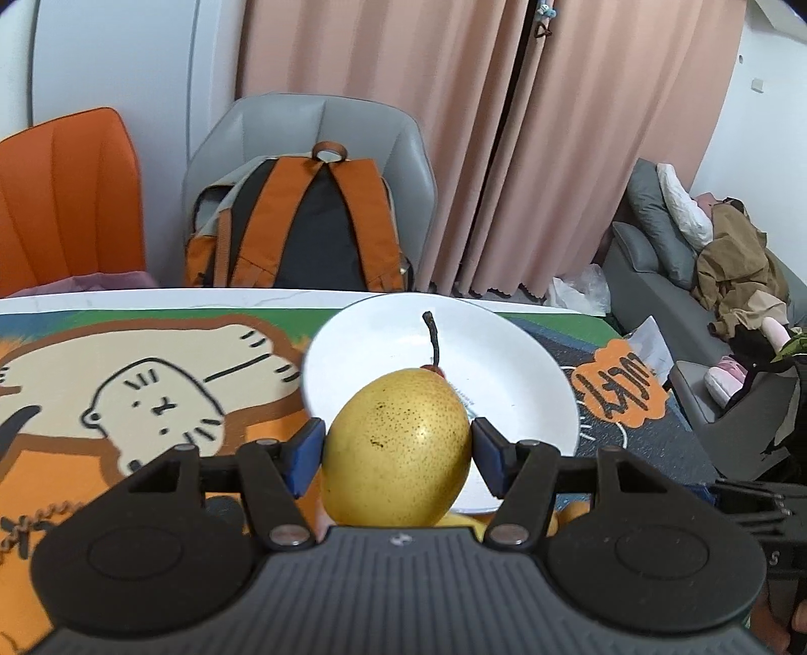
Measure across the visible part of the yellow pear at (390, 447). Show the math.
Physical size ≈ 5.2 cm
Opposite edges: (324, 447), (470, 447)
Size in pixels = 470 − 324 = 146 px
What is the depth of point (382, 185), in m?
0.59
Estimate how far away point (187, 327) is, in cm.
30.6
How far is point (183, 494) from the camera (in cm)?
6.6
